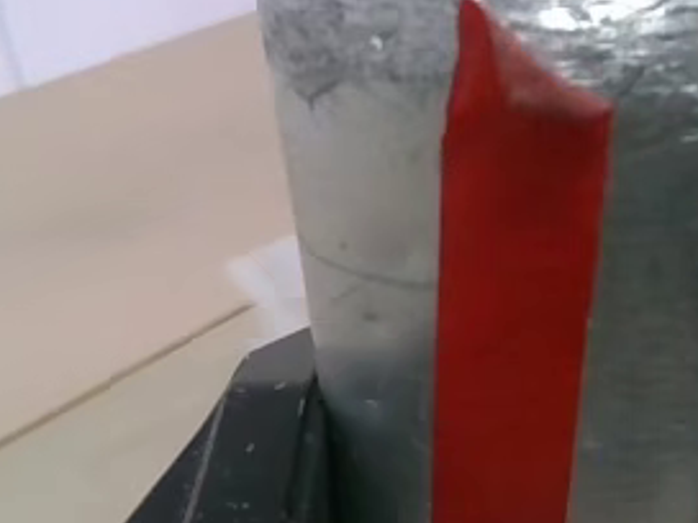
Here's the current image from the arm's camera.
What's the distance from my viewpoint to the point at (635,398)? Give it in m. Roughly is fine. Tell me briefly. About 0.06 m from the camera.
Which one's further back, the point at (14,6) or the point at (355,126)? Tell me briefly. The point at (14,6) is the more distant one.
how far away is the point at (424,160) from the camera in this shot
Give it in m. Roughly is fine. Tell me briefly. Somewhere near 0.06 m.
